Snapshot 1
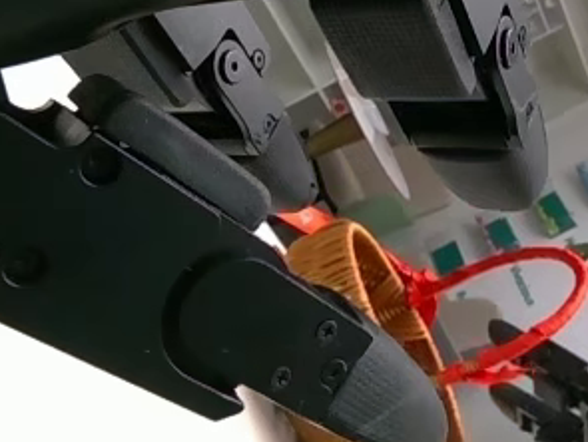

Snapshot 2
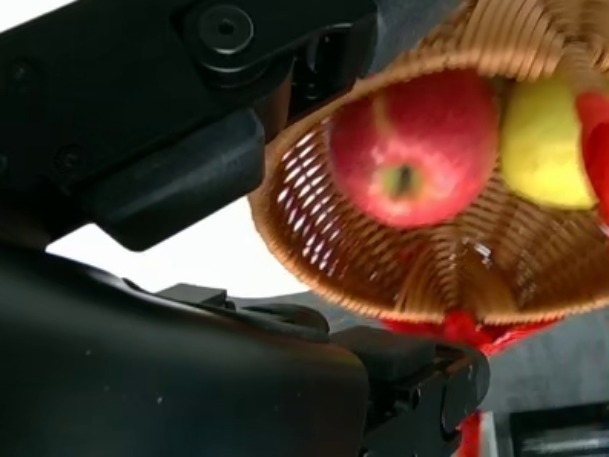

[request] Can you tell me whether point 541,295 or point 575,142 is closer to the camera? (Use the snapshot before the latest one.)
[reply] point 541,295
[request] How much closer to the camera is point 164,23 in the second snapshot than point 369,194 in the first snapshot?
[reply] 3.18 metres
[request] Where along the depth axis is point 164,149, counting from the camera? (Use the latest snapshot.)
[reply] approx. 0.08 metres
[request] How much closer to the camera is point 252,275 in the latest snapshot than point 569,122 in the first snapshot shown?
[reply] 3.43 metres
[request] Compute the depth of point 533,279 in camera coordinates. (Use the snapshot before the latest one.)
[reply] approx. 3.36 metres
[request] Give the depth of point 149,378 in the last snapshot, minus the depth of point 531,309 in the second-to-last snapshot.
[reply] -3.20 metres
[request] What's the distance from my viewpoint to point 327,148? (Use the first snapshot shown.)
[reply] approx. 3.05 metres
